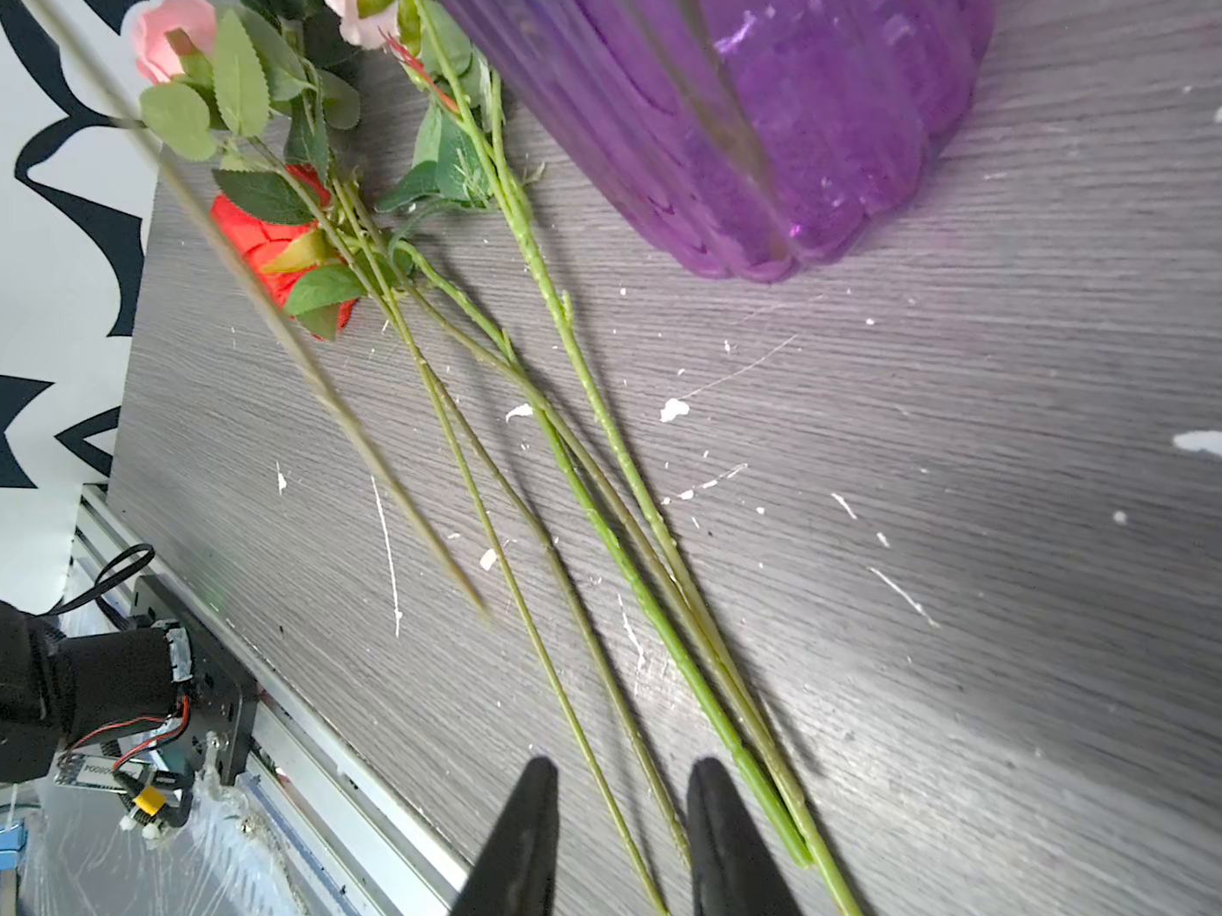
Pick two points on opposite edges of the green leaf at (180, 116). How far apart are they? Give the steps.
True size ≈ 4.6 cm
Edges: (150, 87), (215, 150)
Size in pixels = √((215 − 150)² + (150 − 87)²) = 91 px
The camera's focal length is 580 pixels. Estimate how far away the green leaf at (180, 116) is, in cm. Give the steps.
Depth = focal length × true size ÷ size in pixels = 580 × 4.6 ÷ 91 = 29.3 cm
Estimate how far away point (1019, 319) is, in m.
0.150
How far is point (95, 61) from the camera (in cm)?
53.7
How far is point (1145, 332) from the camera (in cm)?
13.6
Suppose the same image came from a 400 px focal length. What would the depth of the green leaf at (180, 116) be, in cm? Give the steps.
Depth = focal length × true size ÷ size in pixels = 400 × 4.6 ÷ 91 = 20.2 cm
